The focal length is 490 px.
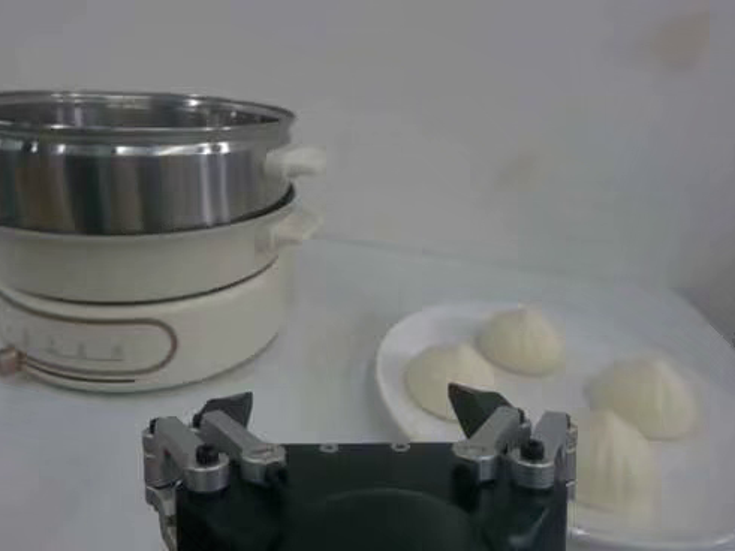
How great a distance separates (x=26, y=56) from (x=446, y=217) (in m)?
0.737

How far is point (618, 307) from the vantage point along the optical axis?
67.9 cm

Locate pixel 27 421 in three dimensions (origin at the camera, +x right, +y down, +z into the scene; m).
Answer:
(-0.270, 0.116, 0.367)

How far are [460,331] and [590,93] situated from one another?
14.98 inches

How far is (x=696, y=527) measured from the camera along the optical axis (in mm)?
342

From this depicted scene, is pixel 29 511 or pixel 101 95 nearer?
pixel 29 511

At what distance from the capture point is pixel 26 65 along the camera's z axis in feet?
2.551

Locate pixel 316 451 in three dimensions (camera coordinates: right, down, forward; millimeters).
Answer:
(-17, 56, 156)

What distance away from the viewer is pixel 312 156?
1.393ft

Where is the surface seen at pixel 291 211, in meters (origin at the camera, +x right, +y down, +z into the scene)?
(-0.070, -0.058, 0.448)

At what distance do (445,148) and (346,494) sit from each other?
0.652m

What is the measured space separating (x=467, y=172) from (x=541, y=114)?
122mm

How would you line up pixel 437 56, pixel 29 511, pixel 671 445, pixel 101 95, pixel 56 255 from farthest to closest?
pixel 437 56 > pixel 101 95 > pixel 671 445 > pixel 56 255 > pixel 29 511

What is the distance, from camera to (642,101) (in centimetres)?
66.7

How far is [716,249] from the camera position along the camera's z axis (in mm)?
720

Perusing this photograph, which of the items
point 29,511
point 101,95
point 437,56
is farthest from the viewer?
point 437,56

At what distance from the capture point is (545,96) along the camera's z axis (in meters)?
0.683

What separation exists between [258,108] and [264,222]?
0.174 metres

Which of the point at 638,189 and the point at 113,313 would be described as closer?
the point at 113,313

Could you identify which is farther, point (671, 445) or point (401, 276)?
point (401, 276)

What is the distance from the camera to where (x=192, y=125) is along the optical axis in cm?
55.7

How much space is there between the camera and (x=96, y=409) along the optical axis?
1.271 feet

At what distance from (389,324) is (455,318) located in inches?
2.91
